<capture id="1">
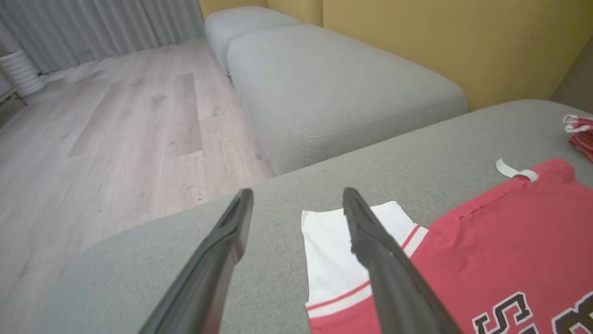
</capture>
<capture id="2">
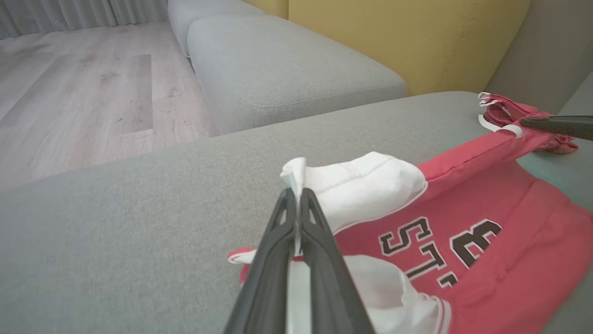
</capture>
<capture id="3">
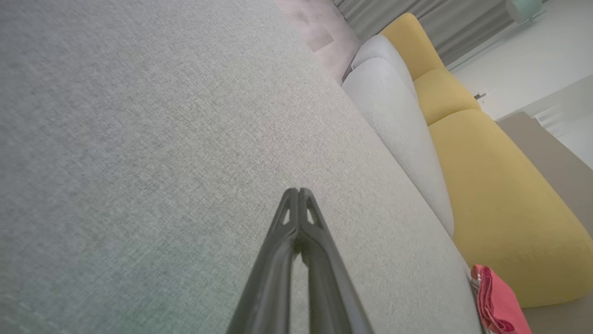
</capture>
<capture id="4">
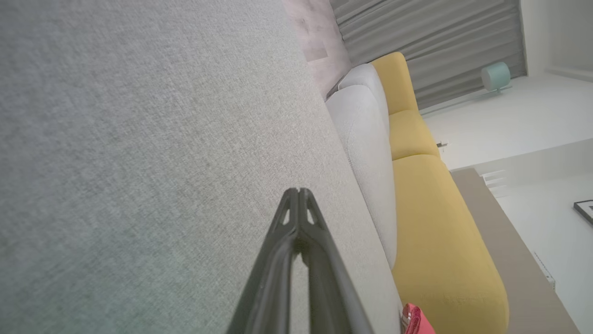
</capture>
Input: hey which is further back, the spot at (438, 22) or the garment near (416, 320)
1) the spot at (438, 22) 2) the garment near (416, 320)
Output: 1
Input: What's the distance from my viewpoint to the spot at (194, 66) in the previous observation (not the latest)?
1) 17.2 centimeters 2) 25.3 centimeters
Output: 1
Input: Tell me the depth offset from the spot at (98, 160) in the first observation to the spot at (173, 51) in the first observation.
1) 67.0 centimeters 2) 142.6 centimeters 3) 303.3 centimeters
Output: 2
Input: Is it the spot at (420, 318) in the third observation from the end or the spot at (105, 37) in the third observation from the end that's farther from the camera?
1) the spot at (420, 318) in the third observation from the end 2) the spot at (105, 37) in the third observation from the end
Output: 2
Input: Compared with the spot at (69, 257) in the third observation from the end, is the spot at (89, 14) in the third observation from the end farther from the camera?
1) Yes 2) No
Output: 1
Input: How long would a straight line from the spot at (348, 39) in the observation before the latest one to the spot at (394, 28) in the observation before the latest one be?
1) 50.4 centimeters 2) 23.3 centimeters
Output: 1
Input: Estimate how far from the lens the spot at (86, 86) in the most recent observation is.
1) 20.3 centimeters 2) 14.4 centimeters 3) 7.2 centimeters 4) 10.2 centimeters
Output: 4
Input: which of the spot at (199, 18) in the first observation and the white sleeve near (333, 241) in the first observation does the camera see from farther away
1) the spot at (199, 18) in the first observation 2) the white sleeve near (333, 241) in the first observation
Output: 1
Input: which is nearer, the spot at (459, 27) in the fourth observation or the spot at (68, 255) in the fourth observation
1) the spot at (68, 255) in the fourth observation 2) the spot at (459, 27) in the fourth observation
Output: 1
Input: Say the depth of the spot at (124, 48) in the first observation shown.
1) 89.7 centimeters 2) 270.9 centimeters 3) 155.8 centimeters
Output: 2
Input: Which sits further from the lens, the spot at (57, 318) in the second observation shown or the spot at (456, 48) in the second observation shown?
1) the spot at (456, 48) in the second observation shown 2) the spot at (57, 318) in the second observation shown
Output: 1
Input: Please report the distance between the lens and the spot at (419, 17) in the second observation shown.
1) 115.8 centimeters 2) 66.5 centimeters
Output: 2
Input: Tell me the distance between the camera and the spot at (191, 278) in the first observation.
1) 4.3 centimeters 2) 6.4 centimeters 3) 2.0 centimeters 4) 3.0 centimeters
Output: 2
